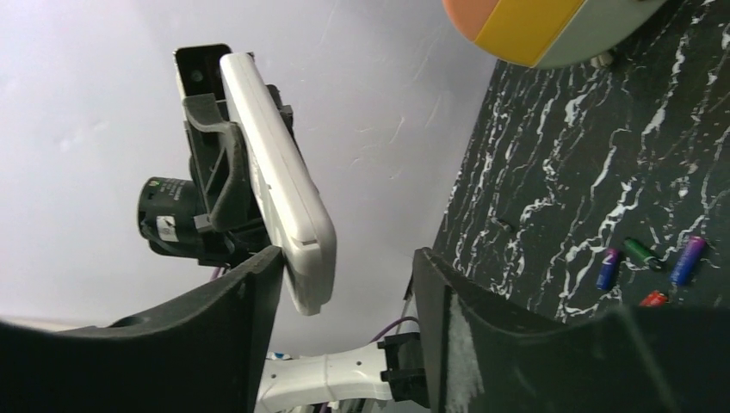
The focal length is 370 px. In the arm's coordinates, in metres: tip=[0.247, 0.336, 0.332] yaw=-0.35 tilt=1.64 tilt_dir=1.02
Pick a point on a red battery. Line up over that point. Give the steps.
Red battery: pixel (655, 297)
Going straight down, the gripper lands at: (346, 254)
Gap right in the picture ~ -0.059 m, after correcting for the viewing angle (in raw pixels, the point is right of the landing spot)
Gap up in the picture ~ 0.101 m, after correcting for the viewing angle (in raw pixels, the point is below the landing spot)
Picture right, in the arm's axes = (cos(yaw), sin(yaw)) = (cos(-0.35), sin(-0.35)) = (0.939, -0.343)
Picture up, in the arm's axes = (-sin(yaw), cos(yaw)) = (0.343, 0.939)
Move = gap right * picture right + gap up * picture up = -0.059 * (0.939, -0.343) + 0.101 * (0.343, 0.939) = (-0.021, 0.115) m
Goal = tip + move = (0.247, 0.336) + (-0.021, 0.115) = (0.226, 0.451) m
Distance to move = sqrt((-0.021)**2 + 0.115**2) = 0.117 m
Lined up already (within 0.02 m)? 0.117 >= 0.02, so no
